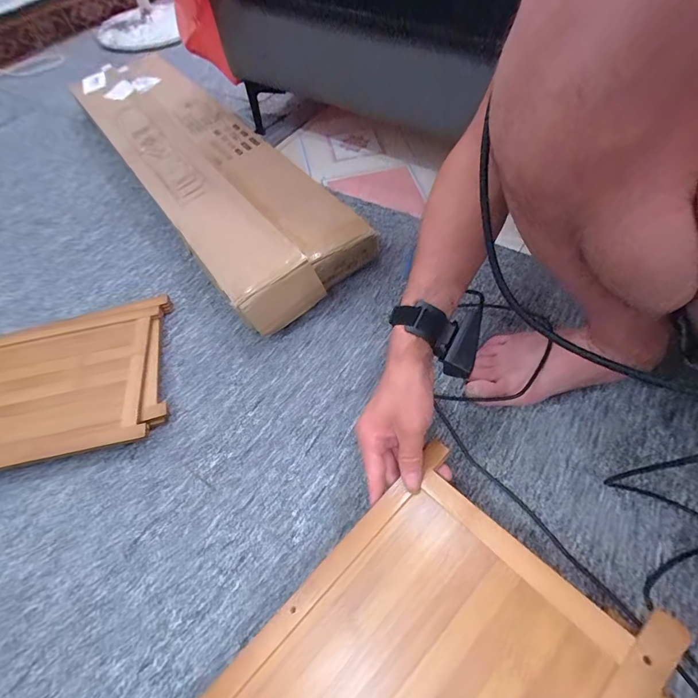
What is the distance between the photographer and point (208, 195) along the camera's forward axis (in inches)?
25.25

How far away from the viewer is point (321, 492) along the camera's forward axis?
1.463 feet

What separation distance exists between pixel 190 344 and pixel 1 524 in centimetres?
31.4

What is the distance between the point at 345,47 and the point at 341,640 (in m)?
1.10

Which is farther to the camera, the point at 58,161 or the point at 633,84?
the point at 58,161

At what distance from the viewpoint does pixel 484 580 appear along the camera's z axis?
1.014ft

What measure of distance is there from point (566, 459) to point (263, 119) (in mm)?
979

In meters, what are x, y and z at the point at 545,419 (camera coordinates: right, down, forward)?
(0.256, 0.092, 0.472)

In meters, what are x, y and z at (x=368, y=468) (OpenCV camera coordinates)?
(0.021, 0.126, 0.382)

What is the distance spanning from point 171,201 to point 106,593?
1.902 feet

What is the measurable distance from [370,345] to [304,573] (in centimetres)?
30.6

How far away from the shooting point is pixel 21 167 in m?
0.88

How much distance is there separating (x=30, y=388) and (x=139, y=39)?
130.3 cm

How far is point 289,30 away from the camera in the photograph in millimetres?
718

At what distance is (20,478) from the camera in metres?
0.48

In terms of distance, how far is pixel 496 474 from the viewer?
44.3 centimetres

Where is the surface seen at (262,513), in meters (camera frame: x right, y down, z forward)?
(-0.104, 0.198, 0.438)

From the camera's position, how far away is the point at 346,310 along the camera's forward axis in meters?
0.59

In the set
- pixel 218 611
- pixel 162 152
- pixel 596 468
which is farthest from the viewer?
pixel 162 152

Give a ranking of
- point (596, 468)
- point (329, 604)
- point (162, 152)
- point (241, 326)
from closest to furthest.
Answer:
point (329, 604)
point (596, 468)
point (241, 326)
point (162, 152)

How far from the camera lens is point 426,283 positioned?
377 mm

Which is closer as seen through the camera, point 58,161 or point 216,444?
point 216,444

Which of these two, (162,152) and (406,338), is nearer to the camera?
(406,338)
